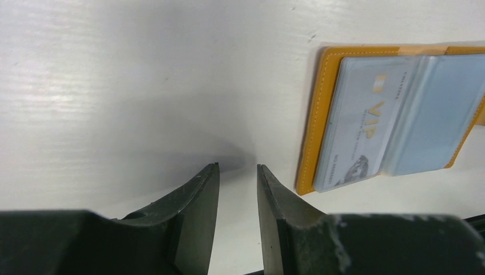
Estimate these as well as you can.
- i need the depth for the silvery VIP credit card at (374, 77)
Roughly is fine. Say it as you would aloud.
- Fifteen centimetres
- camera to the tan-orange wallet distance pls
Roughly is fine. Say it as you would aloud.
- Fourteen centimetres
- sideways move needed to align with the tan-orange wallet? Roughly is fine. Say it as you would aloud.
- Right: five centimetres
